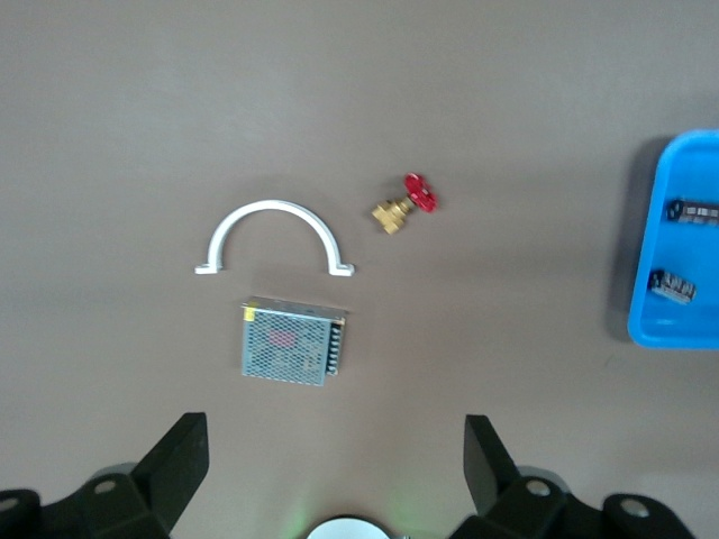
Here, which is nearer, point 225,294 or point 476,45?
point 476,45

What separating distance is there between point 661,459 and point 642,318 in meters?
0.237

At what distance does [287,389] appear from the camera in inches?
24.57

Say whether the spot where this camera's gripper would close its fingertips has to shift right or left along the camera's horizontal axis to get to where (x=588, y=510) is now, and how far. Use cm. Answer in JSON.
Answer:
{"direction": "right", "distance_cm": 6.5}

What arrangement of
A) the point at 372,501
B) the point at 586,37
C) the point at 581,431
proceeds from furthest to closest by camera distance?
the point at 372,501, the point at 581,431, the point at 586,37

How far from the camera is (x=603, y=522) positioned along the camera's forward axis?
0.097m

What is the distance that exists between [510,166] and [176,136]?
1.332 feet

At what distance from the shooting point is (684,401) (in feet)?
1.987

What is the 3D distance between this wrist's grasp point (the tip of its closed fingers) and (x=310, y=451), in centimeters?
53.5

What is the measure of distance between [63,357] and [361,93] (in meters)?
0.555

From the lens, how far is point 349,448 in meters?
0.649

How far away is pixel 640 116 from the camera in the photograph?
19.71 inches

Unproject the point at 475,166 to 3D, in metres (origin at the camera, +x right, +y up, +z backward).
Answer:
(0.136, 0.130, -0.525)

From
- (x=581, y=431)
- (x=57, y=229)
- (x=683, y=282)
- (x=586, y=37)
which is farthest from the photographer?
(x=581, y=431)

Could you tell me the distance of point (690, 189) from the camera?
1.707 feet

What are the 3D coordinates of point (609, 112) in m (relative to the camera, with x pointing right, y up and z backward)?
(0.286, 0.188, -0.501)

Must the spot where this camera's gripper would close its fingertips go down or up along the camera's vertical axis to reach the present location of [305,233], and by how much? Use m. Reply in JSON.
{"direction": "up", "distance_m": 0.115}

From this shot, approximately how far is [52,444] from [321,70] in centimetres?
68.1

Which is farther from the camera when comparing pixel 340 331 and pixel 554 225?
pixel 340 331

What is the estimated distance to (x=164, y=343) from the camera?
2.001 ft

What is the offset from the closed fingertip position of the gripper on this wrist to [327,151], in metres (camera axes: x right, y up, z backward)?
(-0.033, 0.211, -0.362)

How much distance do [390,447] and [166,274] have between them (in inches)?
15.87

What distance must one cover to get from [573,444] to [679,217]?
0.346m

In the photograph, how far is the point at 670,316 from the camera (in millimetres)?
568

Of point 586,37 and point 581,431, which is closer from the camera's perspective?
point 586,37

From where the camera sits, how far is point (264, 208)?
20.95 inches

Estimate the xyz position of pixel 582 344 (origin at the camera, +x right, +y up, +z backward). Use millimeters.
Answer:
(297, -95, -586)
